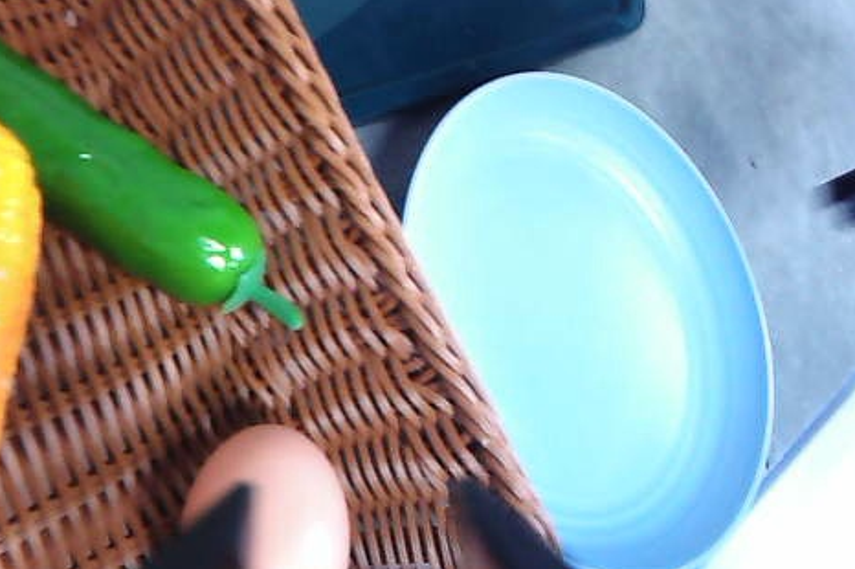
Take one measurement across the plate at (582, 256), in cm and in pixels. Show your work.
Physical size ≈ 20.8 cm
Edges: (494, 82), (722, 537)
Size in the image = √((722 − 494)² + (537 − 82)²) = 509 px
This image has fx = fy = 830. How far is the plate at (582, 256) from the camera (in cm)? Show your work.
Depth = focal length × physical size ÷ size in the image = 830 × 20.8 ÷ 509 = 33.9 cm
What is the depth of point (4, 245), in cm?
18.3
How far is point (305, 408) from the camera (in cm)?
24.7
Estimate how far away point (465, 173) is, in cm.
34.0
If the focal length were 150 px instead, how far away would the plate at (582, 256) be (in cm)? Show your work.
Depth = focal length × physical size ÷ size in the image = 150 × 20.8 ÷ 509 = 6.1 cm
